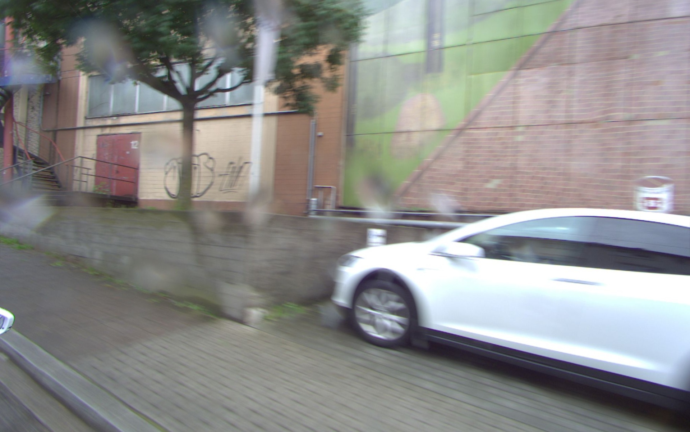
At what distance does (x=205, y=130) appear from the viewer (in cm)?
1313

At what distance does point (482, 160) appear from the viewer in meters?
9.97

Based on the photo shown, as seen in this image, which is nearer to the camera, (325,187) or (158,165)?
(325,187)

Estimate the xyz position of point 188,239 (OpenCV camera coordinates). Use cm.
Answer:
(-214, 19, 479)

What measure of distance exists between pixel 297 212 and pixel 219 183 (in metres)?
3.36

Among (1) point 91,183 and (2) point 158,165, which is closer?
(2) point 158,165

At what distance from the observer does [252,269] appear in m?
4.21

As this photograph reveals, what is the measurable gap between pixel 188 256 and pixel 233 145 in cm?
869

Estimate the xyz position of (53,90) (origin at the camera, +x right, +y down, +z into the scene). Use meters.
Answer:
(-13.45, -5.95, 16.26)

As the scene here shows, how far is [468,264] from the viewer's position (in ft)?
11.6

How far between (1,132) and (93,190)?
145 inches

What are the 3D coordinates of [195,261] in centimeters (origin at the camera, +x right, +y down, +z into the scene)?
(-199, 45, 468)

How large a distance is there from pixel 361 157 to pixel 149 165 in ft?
28.8

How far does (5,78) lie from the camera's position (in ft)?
45.8

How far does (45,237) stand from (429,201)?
30.6ft

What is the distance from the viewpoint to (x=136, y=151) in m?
14.3

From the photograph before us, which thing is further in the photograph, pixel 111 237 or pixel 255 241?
pixel 111 237

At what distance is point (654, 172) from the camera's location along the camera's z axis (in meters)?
8.59

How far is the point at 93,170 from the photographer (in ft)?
49.7

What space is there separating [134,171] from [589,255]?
15578 mm

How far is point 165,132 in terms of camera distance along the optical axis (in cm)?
1381

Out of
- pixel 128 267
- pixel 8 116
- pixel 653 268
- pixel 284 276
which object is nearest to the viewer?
pixel 653 268

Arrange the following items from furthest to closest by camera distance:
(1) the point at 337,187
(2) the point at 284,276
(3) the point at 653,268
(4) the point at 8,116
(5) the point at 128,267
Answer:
1. (4) the point at 8,116
2. (1) the point at 337,187
3. (5) the point at 128,267
4. (2) the point at 284,276
5. (3) the point at 653,268
